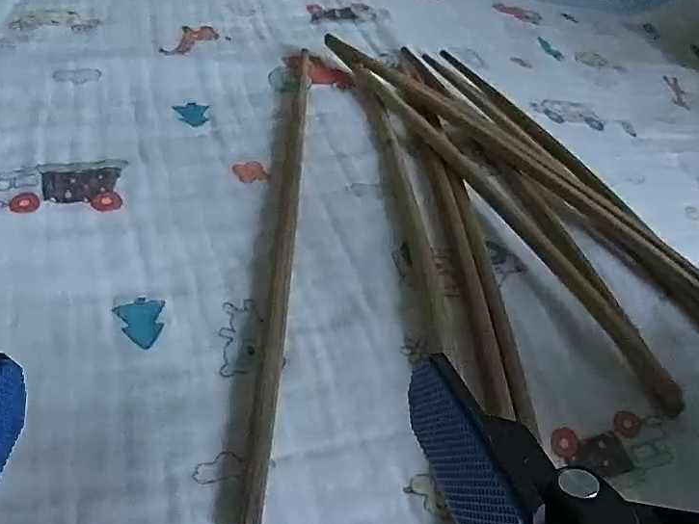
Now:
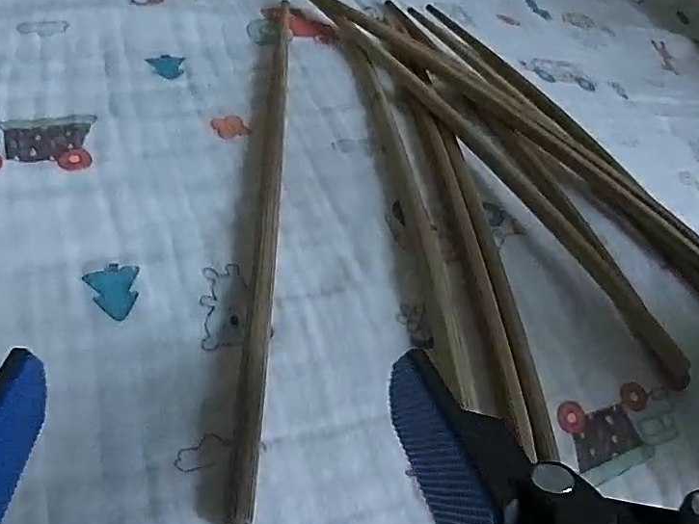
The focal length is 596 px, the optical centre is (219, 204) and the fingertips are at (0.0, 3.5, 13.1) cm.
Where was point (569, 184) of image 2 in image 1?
[572, 222]
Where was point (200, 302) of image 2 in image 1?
[219, 334]
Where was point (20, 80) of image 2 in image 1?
[56, 125]
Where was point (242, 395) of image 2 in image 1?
[255, 416]
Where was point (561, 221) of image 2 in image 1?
[561, 258]
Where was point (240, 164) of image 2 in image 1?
[259, 206]
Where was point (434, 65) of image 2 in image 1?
[445, 110]
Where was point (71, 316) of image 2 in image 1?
[102, 343]
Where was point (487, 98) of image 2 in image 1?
[495, 141]
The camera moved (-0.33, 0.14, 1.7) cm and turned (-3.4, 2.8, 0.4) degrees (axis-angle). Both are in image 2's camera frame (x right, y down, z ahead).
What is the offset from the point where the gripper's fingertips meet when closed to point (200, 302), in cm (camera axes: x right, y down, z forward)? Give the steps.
Match in image 1: (219, 334)
Lens distortion: small
Corrected for the turn = (219, 334) rotated by (3.4, -2.8, -0.4) degrees = (191, 298)
Parallax in x = 191 - 200 = -9 px, too small to triangulate
Depth ~ 16.3 cm
Right of the camera = (x - centre x) * depth / focal length = (200 - 219) * 16.3 / 596 = -0.5 cm
Down from the camera = (y - centre y) * depth / focal length = (302 - 204) * 16.3 / 596 = 2.7 cm
From the fingertips = (right, down, depth) - fingertips = (-0.5, 2.7, 16.3) - (0.0, 3.5, 13.1) = (-0.5, -0.8, 3.2) cm
Is that point where the fingertips would close? no
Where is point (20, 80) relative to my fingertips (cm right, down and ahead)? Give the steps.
Match in image 1: (56, 125)
Lens distortion: small
Corrected for the turn = (56, 125) rotated by (3.4, -2.8, -0.4) degrees = (22, 88)
Parallax in y = 88 - 80 = 8 px, too small to triangulate
Depth ~ 21.9 cm
Right of the camera ~ -7.7 cm
Down from the camera ~ -4.8 cm
From the fingertips = (right, down, depth) - fingertips = (-7.7, -4.8, 21.9) - (0.0, 3.5, 13.1) = (-7.7, -8.3, 8.8) cm
Is that point where the fingertips would close? no
